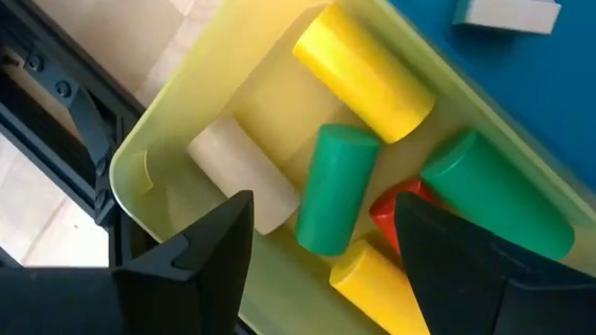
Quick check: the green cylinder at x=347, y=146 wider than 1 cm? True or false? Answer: True.
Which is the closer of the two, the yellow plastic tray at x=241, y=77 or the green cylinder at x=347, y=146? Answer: The green cylinder.
